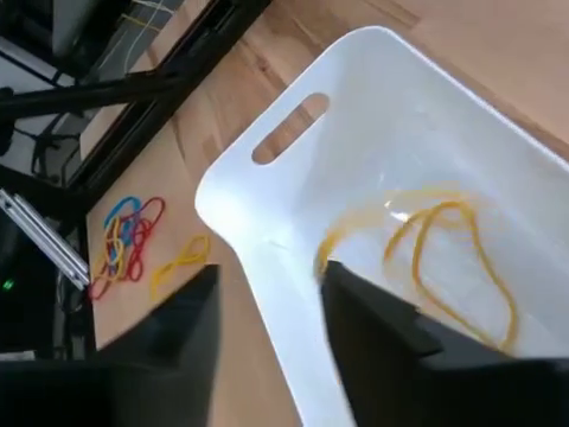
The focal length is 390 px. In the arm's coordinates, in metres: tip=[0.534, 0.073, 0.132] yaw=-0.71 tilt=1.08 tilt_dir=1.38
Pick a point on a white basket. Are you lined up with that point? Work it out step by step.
White basket: at (407, 134)
Spot straight below the gripper: (438, 343)
Error right in the picture ≈ 0.017 m, after correcting for the viewing angle (in raw pixels, the point is left of the landing spot)
Error up in the picture ≈ 0.112 m
Picture right, in the arm's axes = (cos(yaw), sin(yaw)) = (cos(-0.71), sin(-0.71)) = (0.758, -0.652)
Picture up, in the arm's axes = (-sin(yaw), cos(yaw)) = (0.652, 0.758)
Move = error right * picture right + error up * picture up = 0.017 * (0.758, -0.652) + 0.112 * (0.652, 0.758) = (0.086, 0.074) m
Goal = tip + move = (0.534, 0.073) + (0.086, 0.074) = (0.620, 0.147) m
Distance to move = sqrt(0.086^2 + 0.074^2) = 0.113 m
Lined up (within 0.02 m)? 0.113 >= 0.02, so no
